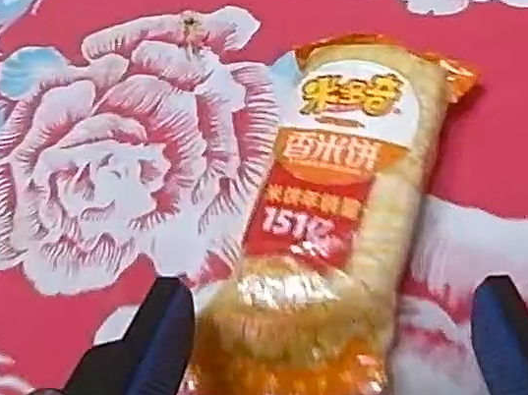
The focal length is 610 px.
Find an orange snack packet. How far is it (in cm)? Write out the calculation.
Pixel: (346, 218)
Edges: (253, 209), (410, 253)
Apparent span = √((410 - 253)² + (253 - 209)²) = 163 px
Real span ≈ 3.6 cm
Distance = focal length × real span / apparent span = 610 × 3.6 / 163 = 13.5 cm
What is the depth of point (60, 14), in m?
0.238
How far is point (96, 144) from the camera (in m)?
0.188
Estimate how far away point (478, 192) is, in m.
0.149
